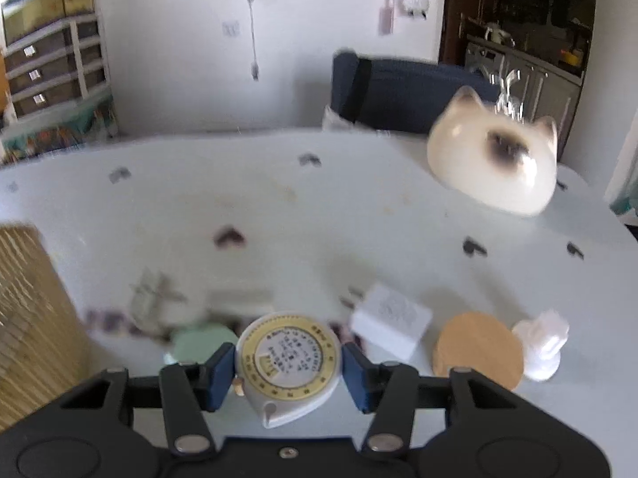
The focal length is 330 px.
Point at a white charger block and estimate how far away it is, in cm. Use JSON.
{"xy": [391, 324], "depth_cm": 20.0}
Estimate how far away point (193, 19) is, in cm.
80.1
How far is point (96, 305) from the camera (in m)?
0.237
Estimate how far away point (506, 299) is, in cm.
23.7
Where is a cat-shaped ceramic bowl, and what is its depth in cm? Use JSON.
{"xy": [492, 161], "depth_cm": 29.8}
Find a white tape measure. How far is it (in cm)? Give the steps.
Position in the image: (287, 359)
Edges: (242, 390), (335, 335)
Apparent span = √((335 − 242)² + (390 − 335)²) = 108 px
Physical span ≈ 4.3 cm
Depth = focal length × physical span ÷ apparent span = 330 × 4.3 ÷ 108 = 13.1 cm
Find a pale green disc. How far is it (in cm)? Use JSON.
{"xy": [200, 344], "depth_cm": 20.2}
